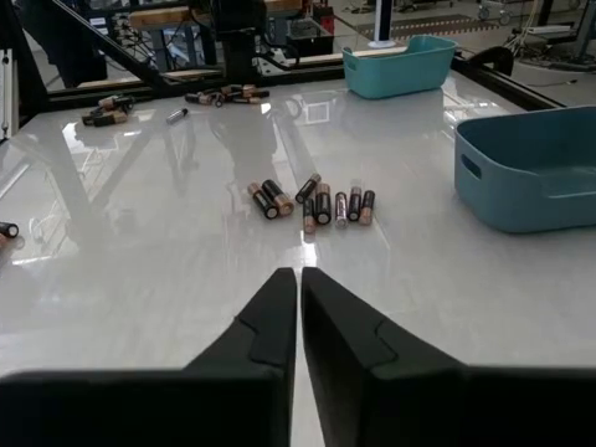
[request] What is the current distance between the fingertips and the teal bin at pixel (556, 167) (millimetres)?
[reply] Around 390 mm
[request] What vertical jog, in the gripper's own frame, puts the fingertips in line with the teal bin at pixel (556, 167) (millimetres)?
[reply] Down: 27 mm
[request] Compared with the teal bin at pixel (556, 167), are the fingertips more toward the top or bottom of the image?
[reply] Bottom
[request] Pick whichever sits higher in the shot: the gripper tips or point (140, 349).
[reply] The gripper tips
